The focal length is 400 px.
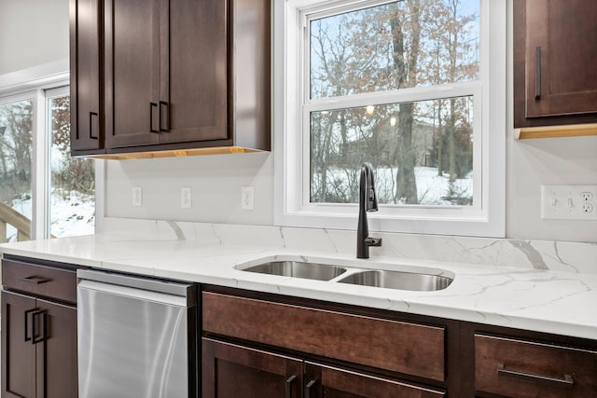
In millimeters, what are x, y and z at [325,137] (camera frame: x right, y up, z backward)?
(134, 311, -2027)

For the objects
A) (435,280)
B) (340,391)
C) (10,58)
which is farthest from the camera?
(10,58)

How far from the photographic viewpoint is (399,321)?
1.06 meters

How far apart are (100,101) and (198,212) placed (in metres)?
0.77

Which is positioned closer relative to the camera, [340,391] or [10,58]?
[340,391]

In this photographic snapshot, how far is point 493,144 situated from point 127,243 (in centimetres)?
177

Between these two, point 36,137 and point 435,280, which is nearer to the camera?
point 435,280

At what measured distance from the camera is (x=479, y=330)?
977mm

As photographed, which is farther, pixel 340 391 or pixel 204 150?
pixel 204 150

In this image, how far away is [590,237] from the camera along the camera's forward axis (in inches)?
55.2

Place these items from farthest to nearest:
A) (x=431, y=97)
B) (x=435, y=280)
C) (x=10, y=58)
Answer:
(x=10, y=58) → (x=431, y=97) → (x=435, y=280)

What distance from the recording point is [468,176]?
1691mm

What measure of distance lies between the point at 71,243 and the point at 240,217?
0.87 meters

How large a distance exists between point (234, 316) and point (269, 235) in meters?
0.72

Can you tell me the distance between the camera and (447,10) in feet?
5.76

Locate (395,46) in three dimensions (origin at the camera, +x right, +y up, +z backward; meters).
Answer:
(0.45, 0.71, -1.87)

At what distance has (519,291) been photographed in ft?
3.69

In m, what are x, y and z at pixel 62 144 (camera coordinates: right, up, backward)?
(-1.73, 0.40, -2.95)

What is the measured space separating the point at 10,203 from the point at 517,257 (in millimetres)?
3594

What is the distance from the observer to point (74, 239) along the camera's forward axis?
223cm

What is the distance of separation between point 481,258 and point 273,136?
3.58 ft

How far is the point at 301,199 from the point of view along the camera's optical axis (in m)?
2.04

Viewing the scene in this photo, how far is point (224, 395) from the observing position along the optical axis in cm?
134
